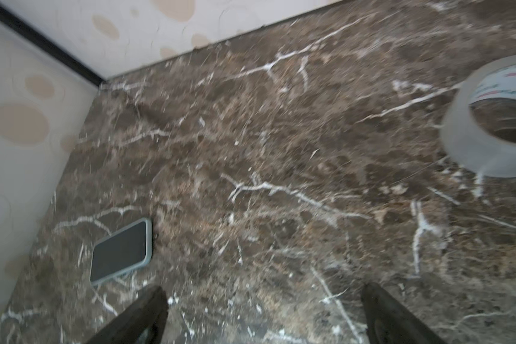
Dragging the mouse pointer from the tape roll to the phone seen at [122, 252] in this image, which way would it move, left or right?
Answer: Left
Setting something down next to the phone but not between the phone and the tape roll, which side of the phone should it go, left or right?
Answer: Left
Measuring distance in pixels from the image's bottom edge, which of the tape roll or the phone is closer?
Answer: The phone
Suppose a radar at the camera lens pinged once. Would the echo off the tape roll arrive before the echo off the phone?
Answer: Yes
